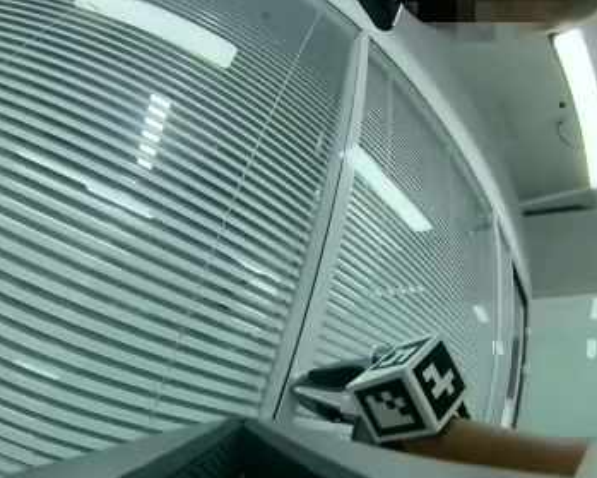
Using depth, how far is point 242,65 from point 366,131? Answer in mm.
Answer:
359
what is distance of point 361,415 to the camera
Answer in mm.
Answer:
204
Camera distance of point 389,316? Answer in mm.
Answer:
551
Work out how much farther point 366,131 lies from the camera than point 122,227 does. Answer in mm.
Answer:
422
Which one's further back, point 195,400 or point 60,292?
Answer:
point 195,400
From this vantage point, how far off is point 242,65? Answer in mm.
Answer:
471
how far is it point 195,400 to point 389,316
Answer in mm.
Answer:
438
